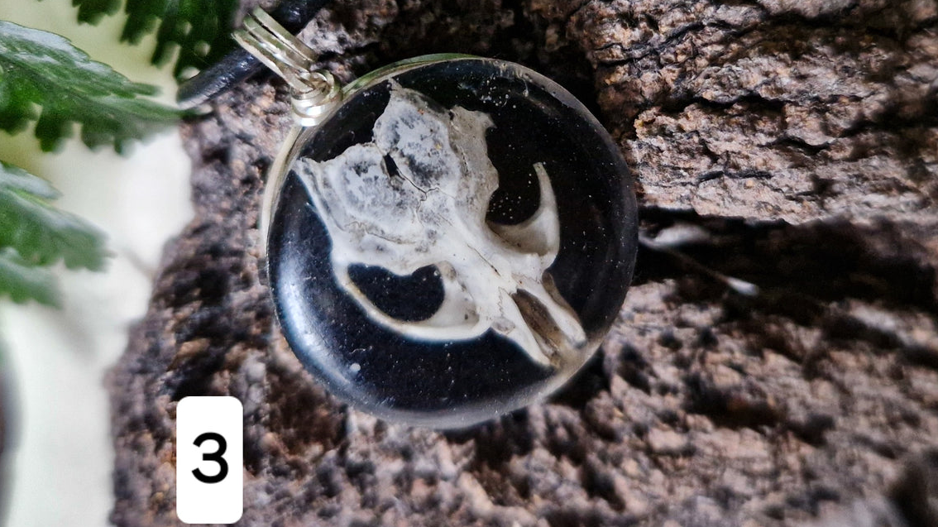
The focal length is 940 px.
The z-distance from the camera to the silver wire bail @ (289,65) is 7.0 centimeters.
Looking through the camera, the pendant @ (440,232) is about 7.2 centimeters away.
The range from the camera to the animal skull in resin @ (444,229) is 7.2 centimeters.
